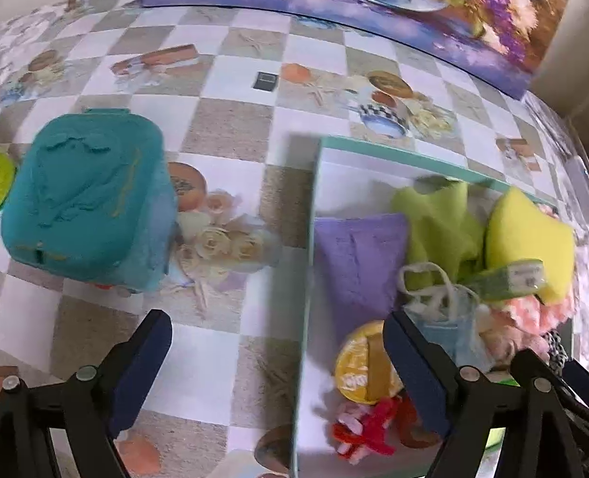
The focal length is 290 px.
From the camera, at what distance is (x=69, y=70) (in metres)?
0.214

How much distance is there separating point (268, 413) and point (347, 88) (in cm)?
28.4

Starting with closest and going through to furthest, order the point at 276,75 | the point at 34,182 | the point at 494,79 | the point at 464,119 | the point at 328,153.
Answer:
the point at 34,182 → the point at 328,153 → the point at 276,75 → the point at 464,119 → the point at 494,79

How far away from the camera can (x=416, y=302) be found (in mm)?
161

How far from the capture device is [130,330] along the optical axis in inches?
6.35

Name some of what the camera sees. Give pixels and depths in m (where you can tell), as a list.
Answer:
- green-rimmed tray (305,288)
- teal pouch (86,198): 0.097 m

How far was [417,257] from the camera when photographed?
0.574 ft

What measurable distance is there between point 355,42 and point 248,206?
0.255m

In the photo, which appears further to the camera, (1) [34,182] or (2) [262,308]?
(2) [262,308]

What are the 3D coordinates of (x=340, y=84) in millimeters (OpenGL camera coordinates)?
(47, 151, -256)

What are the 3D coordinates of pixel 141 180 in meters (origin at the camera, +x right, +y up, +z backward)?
(-0.063, 0.024, -0.108)

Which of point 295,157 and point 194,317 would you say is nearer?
point 194,317

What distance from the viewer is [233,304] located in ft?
0.590

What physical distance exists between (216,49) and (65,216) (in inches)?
9.57

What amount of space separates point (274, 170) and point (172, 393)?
17.2 cm

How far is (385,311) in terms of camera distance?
0.161 meters

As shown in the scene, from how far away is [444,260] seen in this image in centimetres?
17.6

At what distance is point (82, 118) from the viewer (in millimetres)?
106
